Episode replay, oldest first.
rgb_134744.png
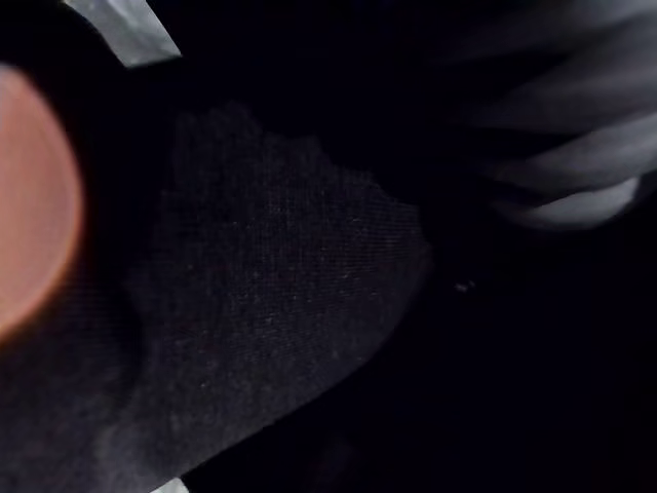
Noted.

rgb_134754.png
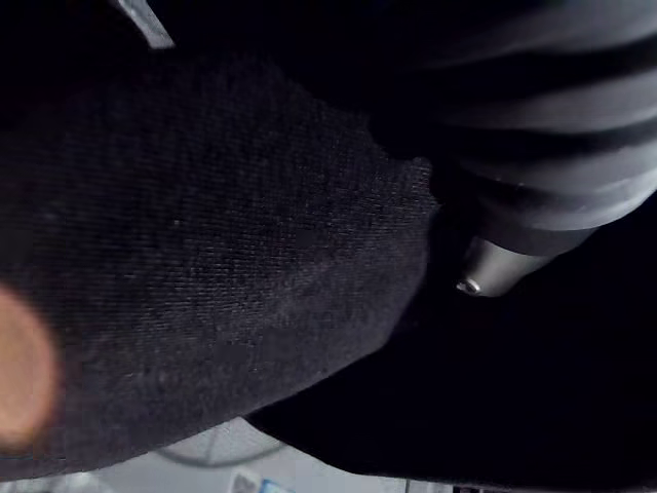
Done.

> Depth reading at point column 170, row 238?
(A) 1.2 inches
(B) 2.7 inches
(B) 2.7 inches
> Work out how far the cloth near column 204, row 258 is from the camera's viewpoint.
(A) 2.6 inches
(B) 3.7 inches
(A) 2.6 inches
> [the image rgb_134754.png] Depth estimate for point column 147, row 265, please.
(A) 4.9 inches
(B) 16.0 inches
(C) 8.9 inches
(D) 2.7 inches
(D) 2.7 inches
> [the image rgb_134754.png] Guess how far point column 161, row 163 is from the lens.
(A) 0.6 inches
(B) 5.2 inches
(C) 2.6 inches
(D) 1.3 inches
(C) 2.6 inches
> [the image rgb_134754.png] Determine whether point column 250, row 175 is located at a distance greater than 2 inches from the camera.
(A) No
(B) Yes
(B) Yes
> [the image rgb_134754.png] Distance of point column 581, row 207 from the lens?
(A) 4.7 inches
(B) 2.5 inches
(B) 2.5 inches
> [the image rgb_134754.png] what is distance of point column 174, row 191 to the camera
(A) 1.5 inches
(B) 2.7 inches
(B) 2.7 inches
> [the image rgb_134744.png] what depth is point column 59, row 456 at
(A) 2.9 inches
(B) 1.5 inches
(A) 2.9 inches
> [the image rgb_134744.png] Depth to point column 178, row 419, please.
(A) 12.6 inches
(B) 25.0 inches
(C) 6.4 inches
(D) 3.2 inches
(D) 3.2 inches
